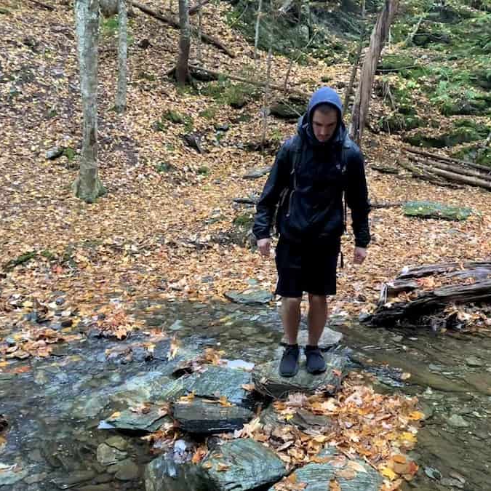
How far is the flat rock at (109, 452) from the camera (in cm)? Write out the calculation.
Edges: (95, 454), (127, 454)
Physical size ≈ 23.0 cm
Apparent size = 127 - 95 = 32 px
Focal length ≈ 480 px
Depth = focal length × physical size / apparent size = 480 × 23.0 / 32 = 345.0 cm
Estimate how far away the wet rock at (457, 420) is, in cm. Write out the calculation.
Edges: (447, 418), (468, 425)
Physical size ≈ 17.2 cm
Apparent size = √((468 - 447)² + (425 - 418)²) = 22 px
Depth = focal length × physical size / apparent size = 480 × 17.2 / 22 = 375.3 cm
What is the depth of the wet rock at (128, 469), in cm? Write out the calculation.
Edges: (115, 472), (139, 472)
Physical size ≈ 17.0 cm
Apparent size = 139 - 115 = 24 px
Depth = focal length × physical size / apparent size = 480 × 17.0 / 24 = 340.0 cm
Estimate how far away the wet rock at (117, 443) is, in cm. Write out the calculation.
Edges: (105, 439), (127, 448)
Physical size ≈ 18.0 cm
Apparent size = √((127 - 105)² + (448 - 439)²) = 24 px
Depth = focal length × physical size / apparent size = 480 × 18.0 / 24 = 360.0 cm
